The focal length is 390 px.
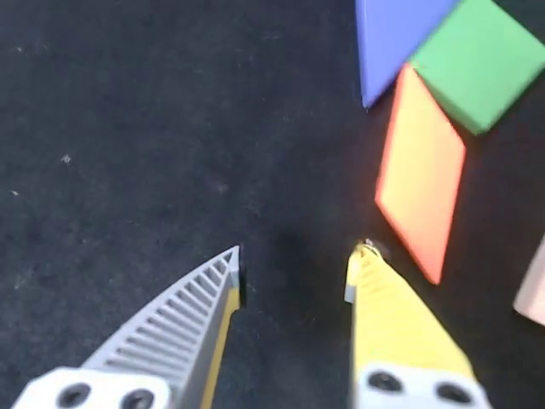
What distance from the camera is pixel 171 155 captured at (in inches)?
5.65

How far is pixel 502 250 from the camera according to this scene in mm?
137

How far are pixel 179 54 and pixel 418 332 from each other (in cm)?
12.0

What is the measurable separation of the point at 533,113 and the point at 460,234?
49mm

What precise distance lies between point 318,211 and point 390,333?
0.058 metres

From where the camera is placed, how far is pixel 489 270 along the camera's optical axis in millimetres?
137

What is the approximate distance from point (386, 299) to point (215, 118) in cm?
8.5

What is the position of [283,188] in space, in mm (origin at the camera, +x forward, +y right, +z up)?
(141, 7, 4)

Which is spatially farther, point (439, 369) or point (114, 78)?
point (114, 78)

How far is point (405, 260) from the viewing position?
13.9 centimetres

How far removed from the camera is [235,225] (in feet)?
0.467

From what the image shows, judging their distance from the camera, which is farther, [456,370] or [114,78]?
[114,78]

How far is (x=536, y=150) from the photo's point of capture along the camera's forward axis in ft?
0.446

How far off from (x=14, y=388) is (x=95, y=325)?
0.041 meters

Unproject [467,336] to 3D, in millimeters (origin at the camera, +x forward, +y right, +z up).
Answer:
(138, 72, -48)

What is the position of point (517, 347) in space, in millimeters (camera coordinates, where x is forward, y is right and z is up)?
(137, 90, -52)

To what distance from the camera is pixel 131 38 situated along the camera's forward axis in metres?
0.145

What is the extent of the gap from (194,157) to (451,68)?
0.095 m

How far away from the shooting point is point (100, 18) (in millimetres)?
146

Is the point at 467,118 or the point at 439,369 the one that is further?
the point at 467,118

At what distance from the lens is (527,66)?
0.429ft
